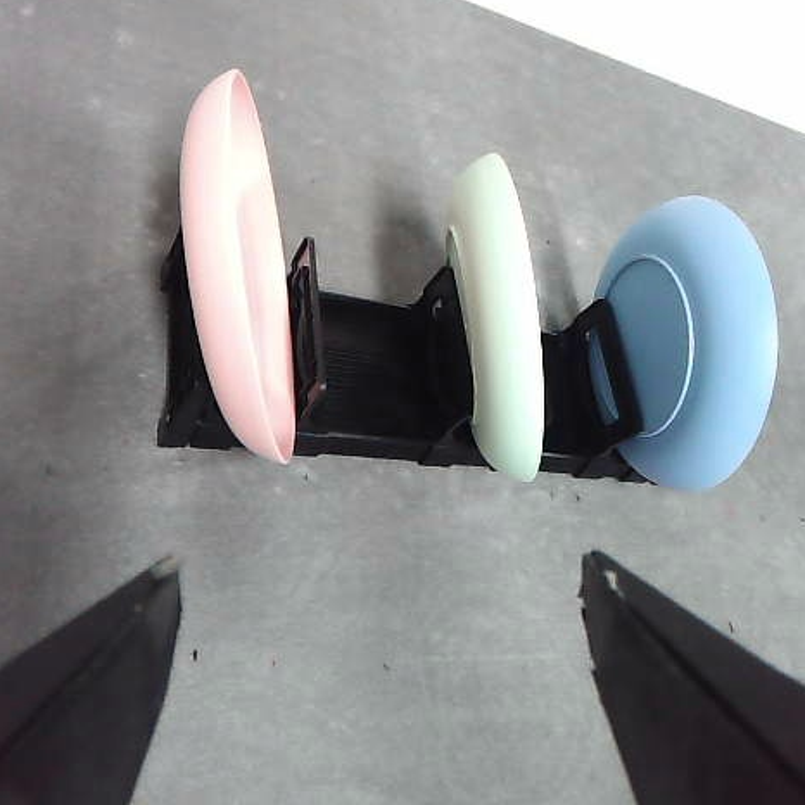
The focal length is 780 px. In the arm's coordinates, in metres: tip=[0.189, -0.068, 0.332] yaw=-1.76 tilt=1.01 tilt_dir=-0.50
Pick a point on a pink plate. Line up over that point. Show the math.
Pink plate: pixel (235, 261)
Spot straight below the gripper: (88, 799)
Gap right in the image ~ -0.002 m
Gap up in the image ~ 0.178 m
Image right, in the arm's axes = (cos(yaw), sin(yaw)) = (cos(-1.76), sin(-1.76)) = (-0.188, -0.982)
Image up, in the arm's axes = (-sin(yaw), cos(yaw)) = (0.982, -0.188)
Move = gap right * image right + gap up * image up = -0.002 * (-0.188, -0.982) + 0.178 * (0.982, -0.188) = (0.175, -0.032) m
Target = tip + move = (0.189, -0.068) + (0.175, -0.032) = (0.364, -0.100) m
Length of the move = sqrt(0.175**2 + (-0.032)**2) = 0.178 m
Lined up before the move (within 0.02 m)? 0.178 >= 0.02, so no
